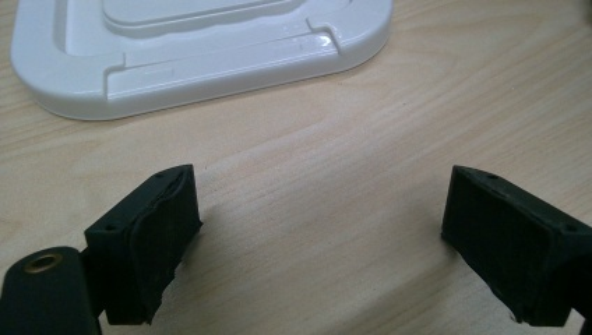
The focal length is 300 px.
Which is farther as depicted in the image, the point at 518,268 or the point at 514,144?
the point at 514,144

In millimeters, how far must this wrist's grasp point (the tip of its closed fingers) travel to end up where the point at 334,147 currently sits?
17

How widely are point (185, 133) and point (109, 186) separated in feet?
0.108

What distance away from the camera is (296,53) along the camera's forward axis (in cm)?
12.6

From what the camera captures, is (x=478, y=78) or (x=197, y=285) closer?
(x=197, y=285)

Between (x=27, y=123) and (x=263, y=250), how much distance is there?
0.364ft

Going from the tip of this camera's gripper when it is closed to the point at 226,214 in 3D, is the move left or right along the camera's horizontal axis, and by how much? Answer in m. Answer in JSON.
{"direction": "left", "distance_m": 0.033}

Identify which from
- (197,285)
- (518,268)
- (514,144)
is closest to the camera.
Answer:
(518,268)

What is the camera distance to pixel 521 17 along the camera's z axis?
6.04 inches

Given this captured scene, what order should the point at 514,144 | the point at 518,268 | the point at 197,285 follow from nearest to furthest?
the point at 518,268, the point at 197,285, the point at 514,144

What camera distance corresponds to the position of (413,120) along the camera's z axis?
123 mm

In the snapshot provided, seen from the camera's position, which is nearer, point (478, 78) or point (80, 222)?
point (80, 222)

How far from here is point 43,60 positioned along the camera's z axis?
12.2 cm

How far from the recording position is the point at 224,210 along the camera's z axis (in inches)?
4.15

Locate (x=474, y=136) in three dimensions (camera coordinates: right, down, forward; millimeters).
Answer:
(71, -13, 120)

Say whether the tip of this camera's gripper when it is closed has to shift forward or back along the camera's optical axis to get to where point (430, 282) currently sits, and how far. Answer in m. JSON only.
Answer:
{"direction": "back", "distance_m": 0.019}

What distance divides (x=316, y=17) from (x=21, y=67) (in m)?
0.123

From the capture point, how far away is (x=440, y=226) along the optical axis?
0.103 m

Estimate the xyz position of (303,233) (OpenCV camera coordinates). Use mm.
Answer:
(3, 22, 102)

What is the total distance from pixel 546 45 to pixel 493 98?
0.159 ft

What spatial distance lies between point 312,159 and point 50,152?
0.330 ft

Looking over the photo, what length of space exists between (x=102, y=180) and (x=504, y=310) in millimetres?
141

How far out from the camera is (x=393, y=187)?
110mm

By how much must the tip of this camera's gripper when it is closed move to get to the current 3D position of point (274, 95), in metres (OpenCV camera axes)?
(-0.019, -0.038, 0.015)

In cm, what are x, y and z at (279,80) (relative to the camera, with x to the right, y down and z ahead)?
(-0.7, -3.7, 12.9)

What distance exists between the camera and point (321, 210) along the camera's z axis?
0.346ft

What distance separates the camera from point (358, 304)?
0.091 meters
